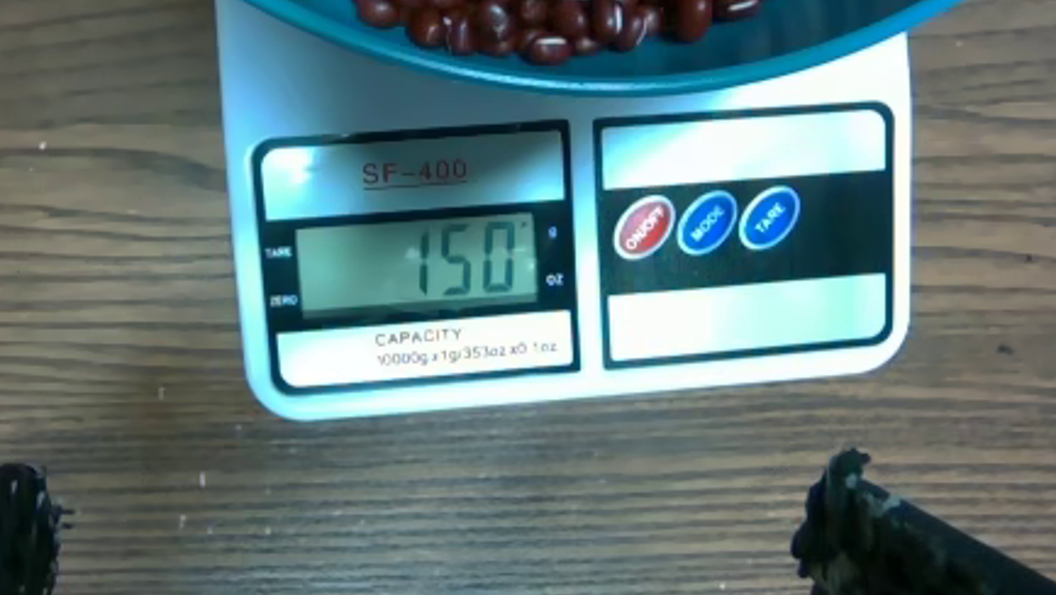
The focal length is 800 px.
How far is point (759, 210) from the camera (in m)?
0.177
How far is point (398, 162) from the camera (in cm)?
17.1
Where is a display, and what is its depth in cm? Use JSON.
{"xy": [457, 259], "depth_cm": 17.5}
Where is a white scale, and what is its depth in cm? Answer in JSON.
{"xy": [513, 245], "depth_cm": 17.5}
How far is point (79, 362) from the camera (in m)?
0.186
